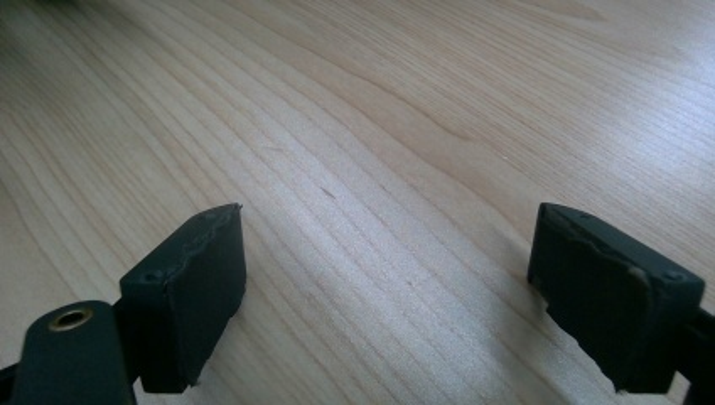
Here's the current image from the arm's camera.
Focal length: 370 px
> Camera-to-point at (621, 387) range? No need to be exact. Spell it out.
seven centimetres
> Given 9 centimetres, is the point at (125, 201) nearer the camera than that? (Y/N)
N
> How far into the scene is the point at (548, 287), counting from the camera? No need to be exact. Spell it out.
eight centimetres
